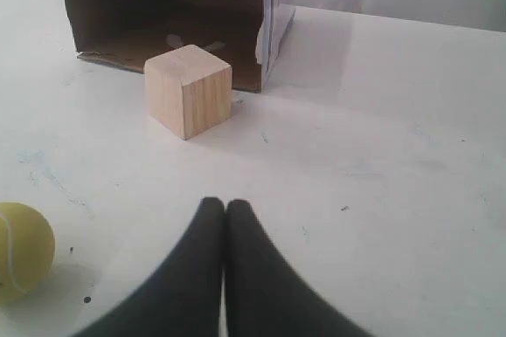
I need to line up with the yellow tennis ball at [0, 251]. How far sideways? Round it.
I'd say 0.12 m left.
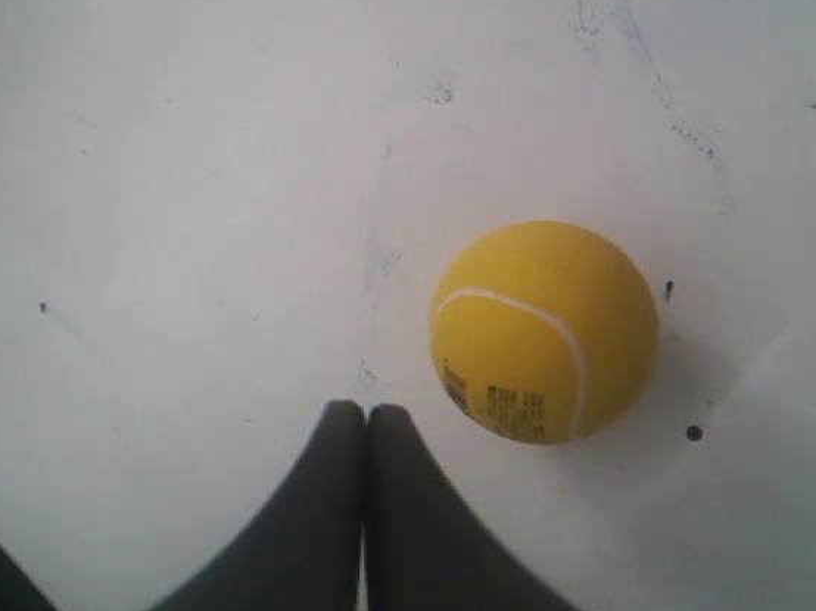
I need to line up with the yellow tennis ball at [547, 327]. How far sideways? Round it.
I'd say 0.04 m right.
